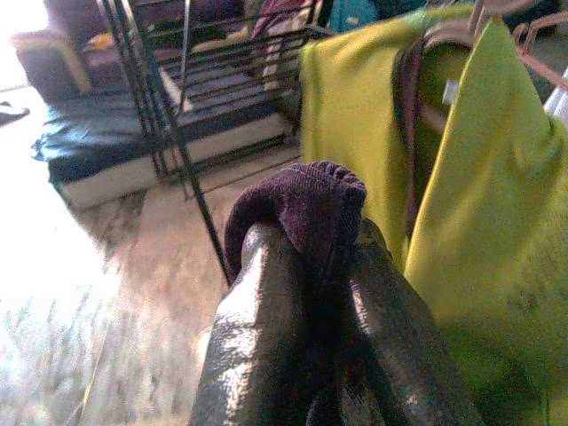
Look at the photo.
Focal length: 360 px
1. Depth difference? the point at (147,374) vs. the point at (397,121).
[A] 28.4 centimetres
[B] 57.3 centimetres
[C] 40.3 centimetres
[B] 57.3 centimetres
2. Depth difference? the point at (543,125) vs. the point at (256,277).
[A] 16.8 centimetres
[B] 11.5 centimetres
[B] 11.5 centimetres
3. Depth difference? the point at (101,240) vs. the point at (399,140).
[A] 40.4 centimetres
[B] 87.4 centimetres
[B] 87.4 centimetres
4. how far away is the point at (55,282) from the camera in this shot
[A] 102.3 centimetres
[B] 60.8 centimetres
[A] 102.3 centimetres
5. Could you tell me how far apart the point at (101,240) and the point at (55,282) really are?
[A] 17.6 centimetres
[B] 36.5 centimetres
[A] 17.6 centimetres
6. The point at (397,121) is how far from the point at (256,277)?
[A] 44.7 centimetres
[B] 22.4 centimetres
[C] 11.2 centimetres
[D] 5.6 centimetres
[B] 22.4 centimetres
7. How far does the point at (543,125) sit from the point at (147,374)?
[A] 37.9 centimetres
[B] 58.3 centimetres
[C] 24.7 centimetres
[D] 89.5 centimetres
[D] 89.5 centimetres
